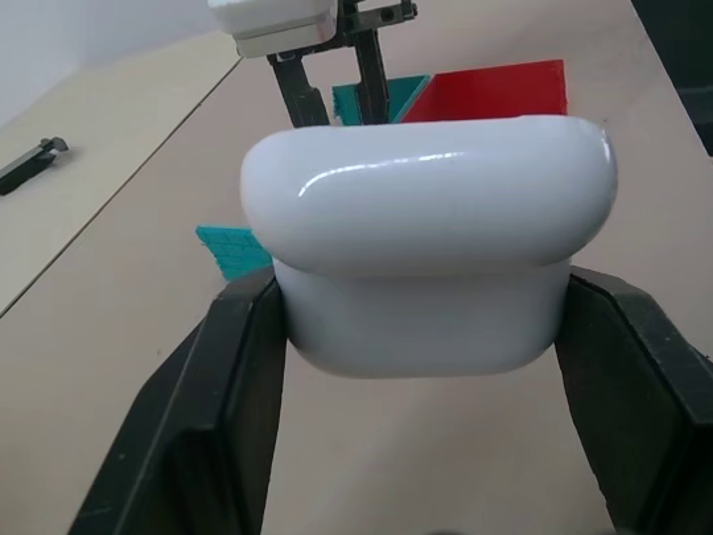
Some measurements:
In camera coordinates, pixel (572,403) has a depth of 8.9 cm.
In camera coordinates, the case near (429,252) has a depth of 7.0 cm.
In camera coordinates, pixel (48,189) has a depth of 45.9 cm.
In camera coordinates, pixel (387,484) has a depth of 15.2 cm.
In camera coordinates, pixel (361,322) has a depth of 8.7 cm.
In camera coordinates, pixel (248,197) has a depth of 7.2 cm.
